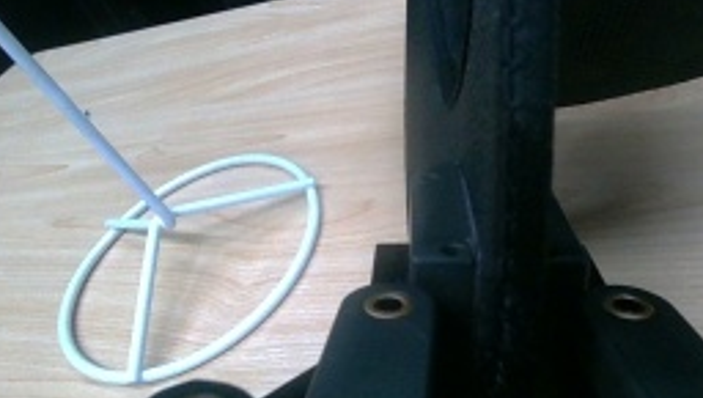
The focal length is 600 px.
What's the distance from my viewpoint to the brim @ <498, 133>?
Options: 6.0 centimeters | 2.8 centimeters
6.0 centimeters

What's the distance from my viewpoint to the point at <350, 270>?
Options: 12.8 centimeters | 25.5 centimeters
25.5 centimeters

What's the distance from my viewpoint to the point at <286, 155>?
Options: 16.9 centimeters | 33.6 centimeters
33.6 centimeters

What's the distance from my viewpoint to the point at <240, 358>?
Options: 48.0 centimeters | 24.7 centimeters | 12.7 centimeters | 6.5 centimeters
24.7 centimeters

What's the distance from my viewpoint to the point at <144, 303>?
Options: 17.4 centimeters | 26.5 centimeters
26.5 centimeters

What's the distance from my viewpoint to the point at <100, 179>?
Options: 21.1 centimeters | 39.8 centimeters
39.8 centimeters

